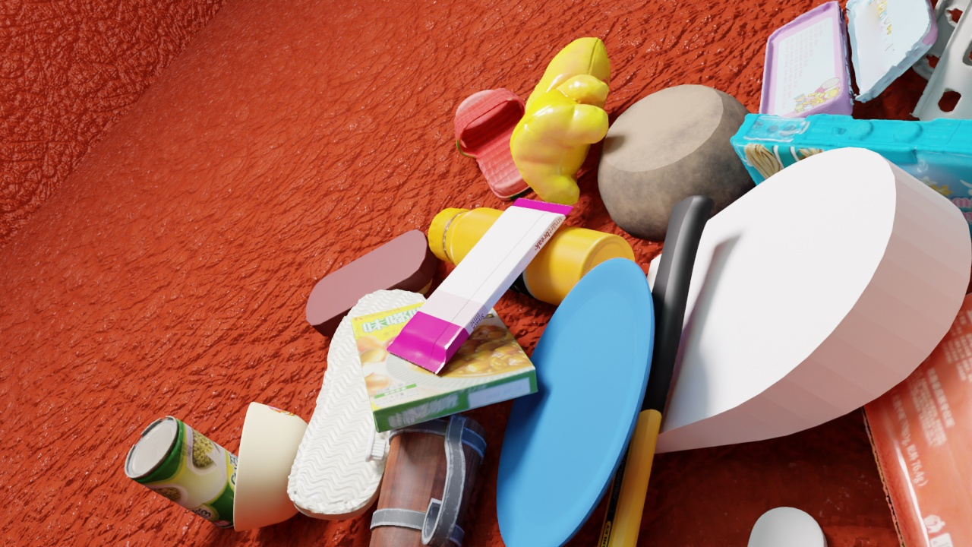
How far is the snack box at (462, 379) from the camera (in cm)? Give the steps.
Edges: (366, 389), (524, 351)
Real span across the line of sight ~ 14.2 cm
Apparent span = sqrt((524 - 366)**2 + (389 - 351)**2) = 163 px
Focal length ~ 700 px
Depth = focal length * real span / apparent span = 700 * 14.2 / 163 = 61.0 cm
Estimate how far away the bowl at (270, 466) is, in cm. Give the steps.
Edges: (267, 404), (253, 529)
Real span across the line of sight ~ 12.0 cm
Apparent span = sqrt((267 - 253)**2 + (529 - 404)**2) = 126 px
Depth = focal length * real span / apparent span = 700 * 12.0 / 126 = 66.7 cm
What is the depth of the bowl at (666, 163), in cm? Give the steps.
Edges: (597, 181), (753, 181)
Real span across the line of sight ~ 14.9 cm
Apparent span = 753 - 597 = 156 px
Depth = focal length * real span / apparent span = 700 * 14.9 / 156 = 66.9 cm
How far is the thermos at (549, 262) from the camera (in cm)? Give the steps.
Edges: (433, 218), (631, 259)
Real span across the line of sight ~ 20.2 cm
Apparent span = sqrt((631 - 433)**2 + (259 - 218)**2) = 202 px
Depth = focal length * real span / apparent span = 700 * 20.2 / 202 = 70.0 cm
